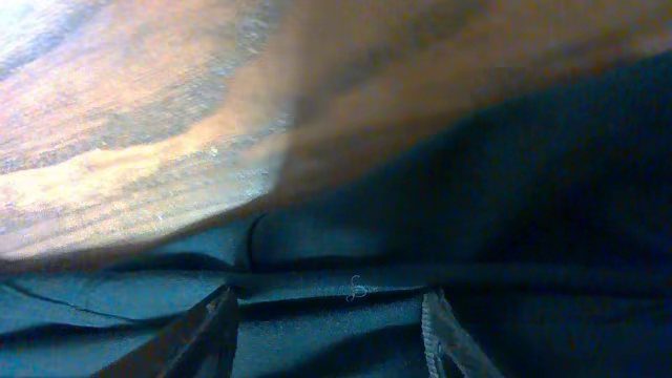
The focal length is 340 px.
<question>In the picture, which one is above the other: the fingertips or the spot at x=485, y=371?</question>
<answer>In the picture, the fingertips are above the spot at x=485, y=371.</answer>
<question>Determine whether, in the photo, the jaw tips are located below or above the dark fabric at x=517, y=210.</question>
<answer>The jaw tips appear below the dark fabric at x=517, y=210 in the photo.</answer>
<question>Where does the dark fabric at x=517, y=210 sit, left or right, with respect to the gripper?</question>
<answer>Should be right.</answer>
